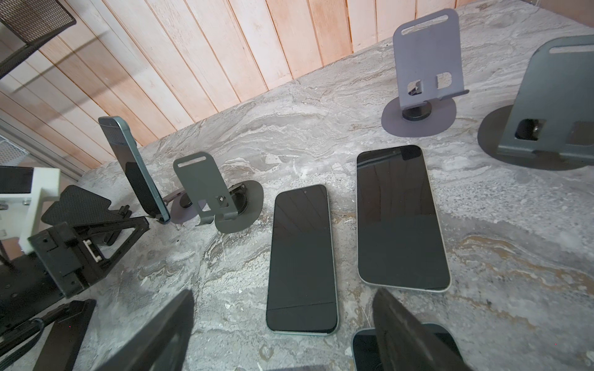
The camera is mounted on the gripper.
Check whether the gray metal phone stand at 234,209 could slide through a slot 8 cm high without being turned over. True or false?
False.
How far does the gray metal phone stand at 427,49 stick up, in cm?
9.6 cm.
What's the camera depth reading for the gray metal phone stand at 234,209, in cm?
25.6 cm.
